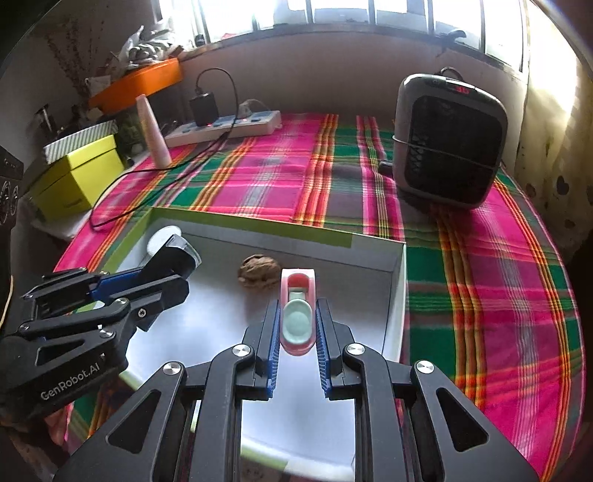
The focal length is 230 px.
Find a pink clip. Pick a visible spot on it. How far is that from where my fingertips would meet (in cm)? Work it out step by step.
Where the fingertips would meet: pixel (296, 311), depth ≈ 12.9 cm
Pink clip: pixel (297, 283), depth ≈ 11.9 cm
Ahead = object depth − fingertip depth = 11.9 − 12.9 = -1.0 cm
Right of the fingertips ≈ 0.0 cm
Down from the fingertips ≈ -1.8 cm
Distance = √(ahead² + right² + down²) = √((-1.0)² + 0.0² + (-1.8)²) = 2.1 cm
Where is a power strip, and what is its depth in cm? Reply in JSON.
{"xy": [260, 122], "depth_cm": 35.2}
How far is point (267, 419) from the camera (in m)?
0.110
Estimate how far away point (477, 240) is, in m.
0.176
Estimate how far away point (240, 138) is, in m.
0.370
